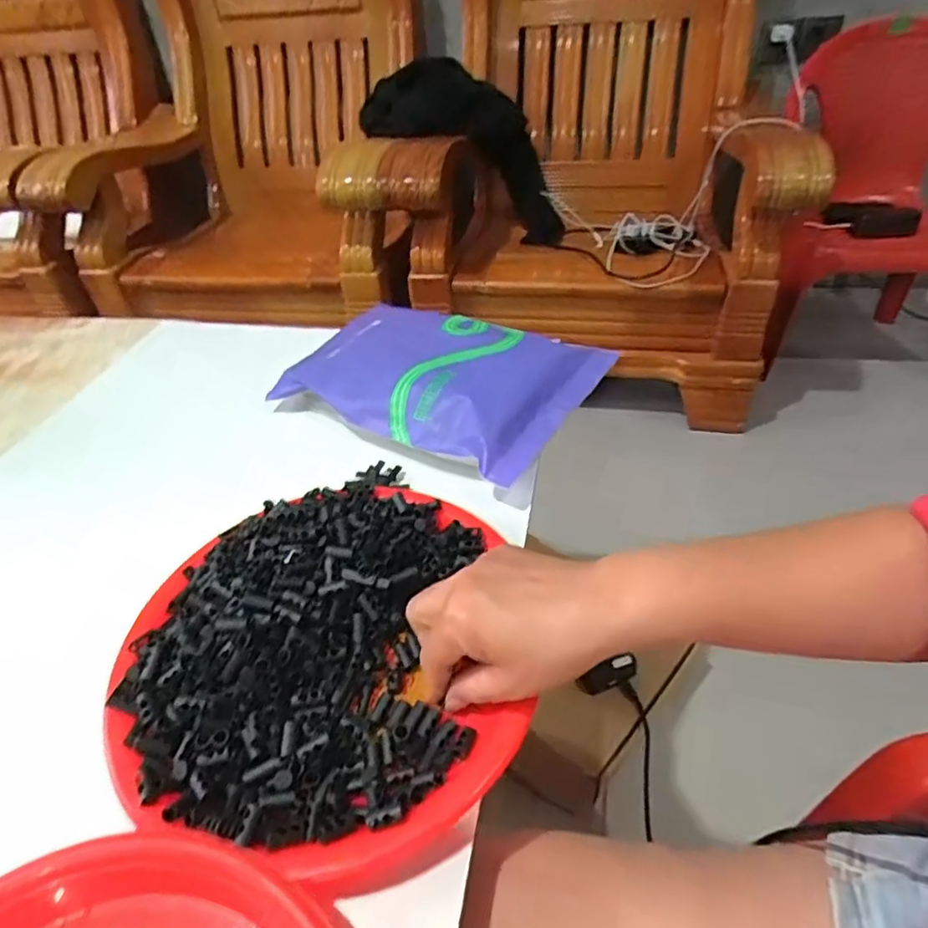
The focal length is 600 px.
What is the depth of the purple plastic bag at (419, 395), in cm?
58.4
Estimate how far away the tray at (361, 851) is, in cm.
37.2
